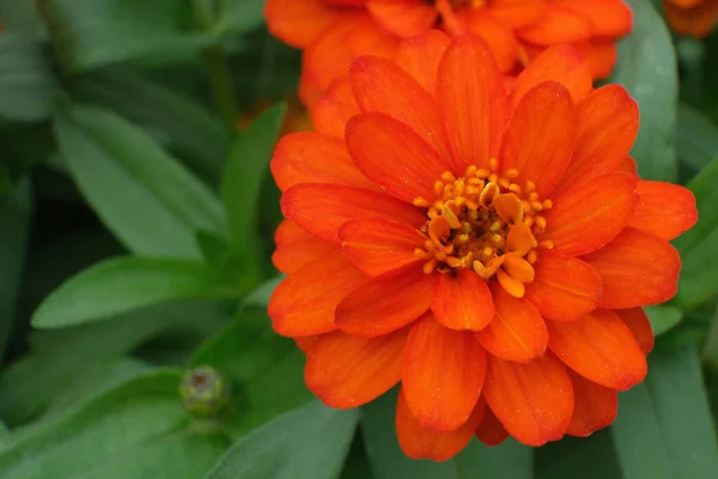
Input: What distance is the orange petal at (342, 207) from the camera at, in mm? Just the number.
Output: 169
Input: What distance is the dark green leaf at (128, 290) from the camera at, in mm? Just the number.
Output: 210
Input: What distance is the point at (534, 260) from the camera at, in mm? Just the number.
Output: 172
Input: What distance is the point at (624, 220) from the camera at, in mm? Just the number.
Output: 162
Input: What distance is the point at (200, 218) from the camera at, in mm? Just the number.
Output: 234
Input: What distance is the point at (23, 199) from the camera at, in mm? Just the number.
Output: 247
